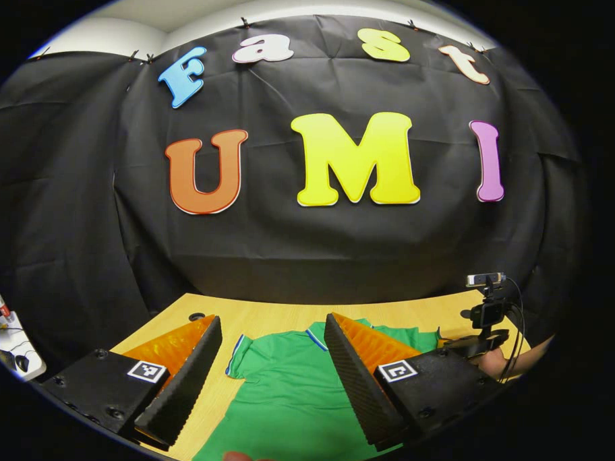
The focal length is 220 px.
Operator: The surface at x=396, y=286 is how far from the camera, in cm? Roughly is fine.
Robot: 59 cm
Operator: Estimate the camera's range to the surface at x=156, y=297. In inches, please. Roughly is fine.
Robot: 27 in
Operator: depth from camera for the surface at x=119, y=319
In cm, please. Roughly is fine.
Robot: 51 cm
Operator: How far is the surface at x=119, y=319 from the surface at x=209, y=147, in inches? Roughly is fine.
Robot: 32 in
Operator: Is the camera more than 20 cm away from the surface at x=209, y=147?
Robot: yes
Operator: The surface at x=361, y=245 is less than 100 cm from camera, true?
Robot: yes
